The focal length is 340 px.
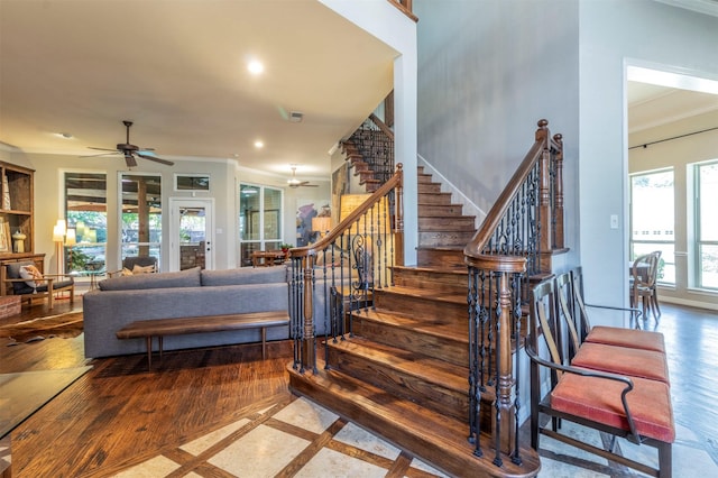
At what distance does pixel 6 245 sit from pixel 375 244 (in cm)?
701

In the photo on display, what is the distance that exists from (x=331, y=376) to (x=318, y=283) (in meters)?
1.70

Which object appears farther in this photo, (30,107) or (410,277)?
(30,107)

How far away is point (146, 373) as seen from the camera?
9.87 ft

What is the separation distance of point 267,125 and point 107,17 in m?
2.88

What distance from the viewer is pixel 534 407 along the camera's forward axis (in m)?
1.77

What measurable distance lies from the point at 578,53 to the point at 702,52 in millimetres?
1410

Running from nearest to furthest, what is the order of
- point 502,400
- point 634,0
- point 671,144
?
point 502,400 → point 634,0 → point 671,144

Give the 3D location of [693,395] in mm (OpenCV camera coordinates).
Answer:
(2456, 1148, 2473)

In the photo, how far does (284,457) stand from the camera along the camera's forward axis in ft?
6.04

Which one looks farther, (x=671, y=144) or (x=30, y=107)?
(x=671, y=144)

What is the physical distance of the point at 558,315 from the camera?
7.42 ft

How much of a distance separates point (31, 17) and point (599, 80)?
15.1 ft

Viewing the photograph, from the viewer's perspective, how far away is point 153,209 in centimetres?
768

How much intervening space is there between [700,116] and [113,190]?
35.5 feet

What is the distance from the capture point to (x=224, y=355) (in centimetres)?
346

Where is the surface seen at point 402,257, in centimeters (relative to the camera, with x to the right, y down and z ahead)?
(41, 18, 324)

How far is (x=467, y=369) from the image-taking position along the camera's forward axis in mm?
2070

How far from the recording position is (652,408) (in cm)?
145

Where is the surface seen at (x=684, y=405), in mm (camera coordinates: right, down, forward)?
(2266, 1158, 2344)

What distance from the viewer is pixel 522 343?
2055mm

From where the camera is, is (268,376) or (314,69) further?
(314,69)

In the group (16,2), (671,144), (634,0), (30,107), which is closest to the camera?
(16,2)
